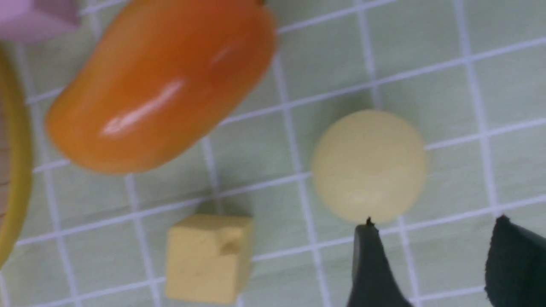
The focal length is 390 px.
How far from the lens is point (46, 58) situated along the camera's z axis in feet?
0.750

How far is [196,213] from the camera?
222 mm

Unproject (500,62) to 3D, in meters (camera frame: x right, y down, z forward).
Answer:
(0.112, -0.050, 0.199)

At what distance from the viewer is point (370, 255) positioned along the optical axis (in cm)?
9.5

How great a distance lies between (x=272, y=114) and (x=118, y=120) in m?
0.080

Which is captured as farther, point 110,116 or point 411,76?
point 411,76

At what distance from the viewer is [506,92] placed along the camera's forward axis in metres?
0.200

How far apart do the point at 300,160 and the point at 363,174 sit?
0.157 feet

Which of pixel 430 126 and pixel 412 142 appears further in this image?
pixel 430 126

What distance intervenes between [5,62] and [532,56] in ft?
0.957

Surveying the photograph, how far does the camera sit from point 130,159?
0.599ft

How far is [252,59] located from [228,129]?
5.3 cm

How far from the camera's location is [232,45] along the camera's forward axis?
16.8 cm

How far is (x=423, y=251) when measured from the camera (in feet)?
0.688

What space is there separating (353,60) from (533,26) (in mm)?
91

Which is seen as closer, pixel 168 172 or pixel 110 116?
pixel 110 116

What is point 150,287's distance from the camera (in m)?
0.230

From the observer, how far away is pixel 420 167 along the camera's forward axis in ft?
0.596

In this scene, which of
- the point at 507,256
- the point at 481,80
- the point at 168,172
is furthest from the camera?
the point at 168,172

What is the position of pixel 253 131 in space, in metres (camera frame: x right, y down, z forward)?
(-0.015, -0.017, 0.217)

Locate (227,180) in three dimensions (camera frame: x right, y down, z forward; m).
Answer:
(-0.031, 0.011, 0.220)

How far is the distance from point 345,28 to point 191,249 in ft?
0.458

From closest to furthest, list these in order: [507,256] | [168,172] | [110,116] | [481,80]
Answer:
[507,256]
[110,116]
[481,80]
[168,172]
